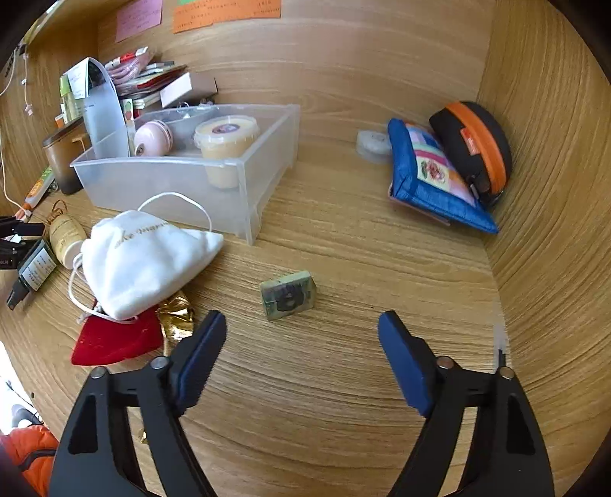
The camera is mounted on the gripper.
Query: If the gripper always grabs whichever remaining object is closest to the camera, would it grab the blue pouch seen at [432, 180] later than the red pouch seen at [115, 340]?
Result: yes
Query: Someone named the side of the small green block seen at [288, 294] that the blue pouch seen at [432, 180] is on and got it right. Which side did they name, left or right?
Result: right
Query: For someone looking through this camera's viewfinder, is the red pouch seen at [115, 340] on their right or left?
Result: left
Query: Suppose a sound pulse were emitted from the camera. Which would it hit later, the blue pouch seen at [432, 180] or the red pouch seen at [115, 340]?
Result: the blue pouch
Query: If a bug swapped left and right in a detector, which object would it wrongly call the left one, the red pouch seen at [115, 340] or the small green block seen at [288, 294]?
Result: the small green block
